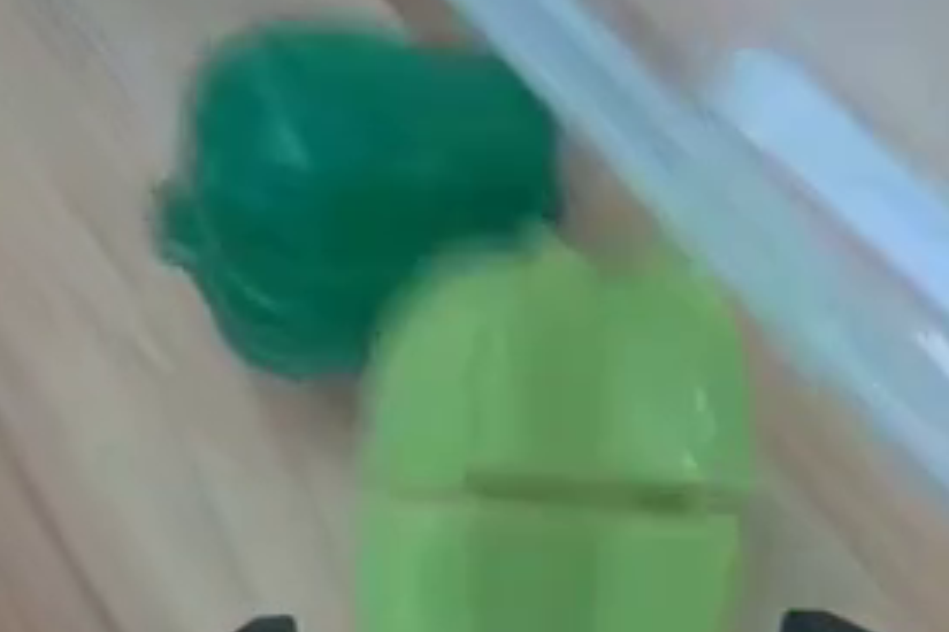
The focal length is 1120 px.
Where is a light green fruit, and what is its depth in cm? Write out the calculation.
Location: (557, 457)
Endpoints: (362, 540), (733, 581)
Size in the image = √((733 - 362)² + (581 - 540)²) = 373 px
Physical size ≈ 4.6 cm
Depth = focal length × physical size / size in the image = 1120 × 4.6 / 373 = 13.8 cm
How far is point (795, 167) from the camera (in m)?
0.167
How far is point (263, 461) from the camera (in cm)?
18.2
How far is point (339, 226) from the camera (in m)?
0.147
